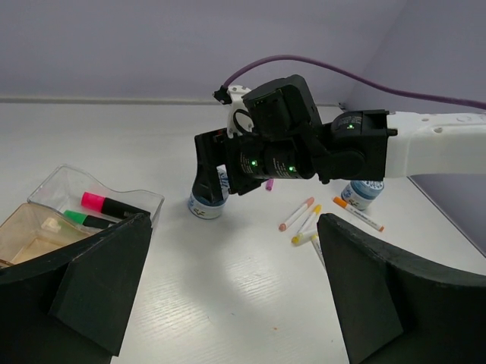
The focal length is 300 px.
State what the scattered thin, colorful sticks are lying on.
The white table
How far is the pink-capped marker at column 106, row 203 beyond where the jaws currently end, along the gripper axis?
approx. 18.5 centimetres
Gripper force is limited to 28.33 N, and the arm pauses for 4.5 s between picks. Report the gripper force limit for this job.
The gripper force limit is 28.33 N.
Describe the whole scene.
A robot arm with a black gripper and a white body reaches over a white table, with a purplish cable running above it. Markers with pink and green ends lie by a clear container and a tan tray on the left, and several thin, colorful sticks or pens are scattered on the right. Two small, round containers also stand on the table, and the dark fingers of the camera's own gripper show at the bottom.
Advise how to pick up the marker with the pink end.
Grip it gently across the middle of its black barrel and lift it straight up, clear of the container's sides.
